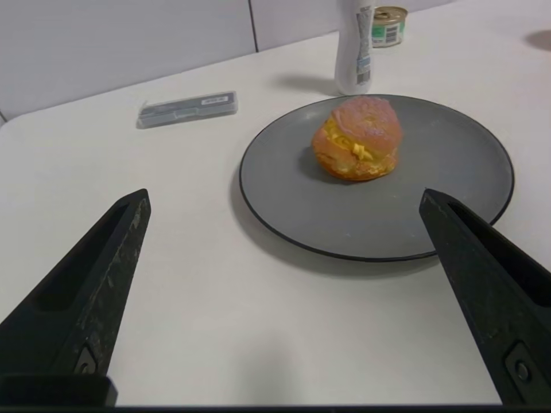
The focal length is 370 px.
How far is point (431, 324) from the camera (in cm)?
23.3
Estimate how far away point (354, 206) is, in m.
0.309
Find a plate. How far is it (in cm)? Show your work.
Location: (438, 166)
Edge pixels: (237, 178), (513, 178)
Span in pixels = 513 - 237 = 276 px
Physical span ~ 22.0 cm
Distance = focal length * physical span / span in pixels = 370 * 22.0 / 276 = 29.5 cm
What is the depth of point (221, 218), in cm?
33.2
